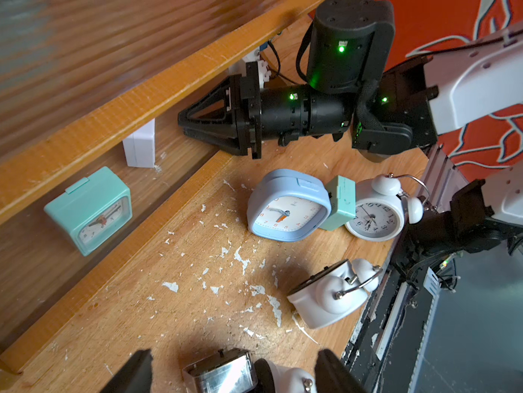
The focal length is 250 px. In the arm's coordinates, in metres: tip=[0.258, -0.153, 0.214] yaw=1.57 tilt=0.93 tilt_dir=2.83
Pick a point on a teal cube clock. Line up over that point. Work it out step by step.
Teal cube clock: pixel (92, 208)
Where the gripper would land: (159, 341)
Offset right in the image ≈ -0.074 m
Offset up in the image ≈ 0.095 m
Image right, in the arm's axes = (cos(yaw), sin(yaw)) = (cos(1.57), sin(1.57)) = (0.001, 1.000)
Image up, in the arm's axes = (-sin(yaw), cos(yaw)) = (-1.000, 0.001)
Move = offset right · image right + offset up · image up = -0.074 · (0.001, 1.000) + 0.095 · (-1.000, 0.001) = (-0.095, -0.074) m
Goal = tip + move = (0.258, -0.153) + (-0.095, -0.074) = (0.163, -0.227) m
Length of the move = √((-0.095)² + (-0.074)²) = 0.120 m
Lined up already (within 0.02 m)? 0.120 ≥ 0.02, so no
